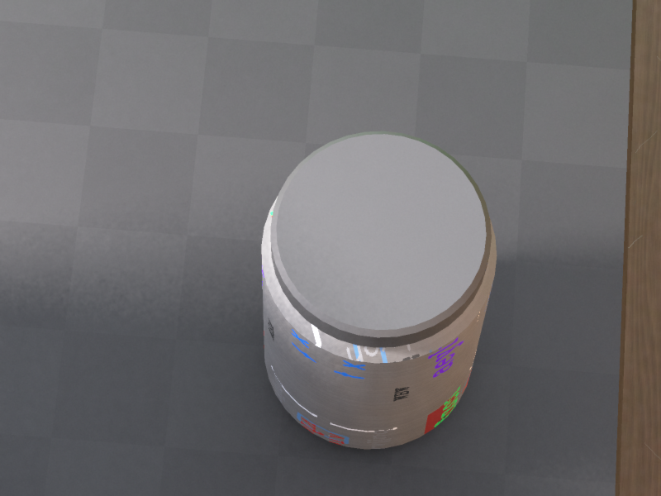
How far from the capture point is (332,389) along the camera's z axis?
847mm

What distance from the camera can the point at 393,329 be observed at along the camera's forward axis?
31.17 inches

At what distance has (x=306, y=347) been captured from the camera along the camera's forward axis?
820mm

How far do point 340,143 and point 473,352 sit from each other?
106mm

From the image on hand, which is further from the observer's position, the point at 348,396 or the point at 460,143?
the point at 460,143

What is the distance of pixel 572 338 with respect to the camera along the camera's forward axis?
0.93 metres

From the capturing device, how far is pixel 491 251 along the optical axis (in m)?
0.82

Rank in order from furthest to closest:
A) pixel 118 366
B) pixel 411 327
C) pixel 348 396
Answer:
pixel 118 366 → pixel 348 396 → pixel 411 327

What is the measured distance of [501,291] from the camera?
940mm

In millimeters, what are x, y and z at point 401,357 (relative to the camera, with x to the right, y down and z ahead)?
(25, 38, 808)

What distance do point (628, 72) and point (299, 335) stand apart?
23.4 cm

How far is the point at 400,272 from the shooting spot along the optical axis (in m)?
0.80

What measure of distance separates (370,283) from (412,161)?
0.155ft

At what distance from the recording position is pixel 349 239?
803mm

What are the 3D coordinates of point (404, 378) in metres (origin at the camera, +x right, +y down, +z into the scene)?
(0.026, 0.046, 0.828)

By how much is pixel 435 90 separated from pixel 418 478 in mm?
165

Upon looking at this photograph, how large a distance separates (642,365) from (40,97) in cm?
70.6

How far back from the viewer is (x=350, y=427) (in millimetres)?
885

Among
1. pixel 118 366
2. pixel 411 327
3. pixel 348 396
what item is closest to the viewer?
pixel 411 327

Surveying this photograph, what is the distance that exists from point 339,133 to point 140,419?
0.14m

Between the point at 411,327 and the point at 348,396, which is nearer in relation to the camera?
the point at 411,327

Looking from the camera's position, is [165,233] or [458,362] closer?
[458,362]

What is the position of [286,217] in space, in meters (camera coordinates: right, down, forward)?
(-0.015, -0.010, 0.805)
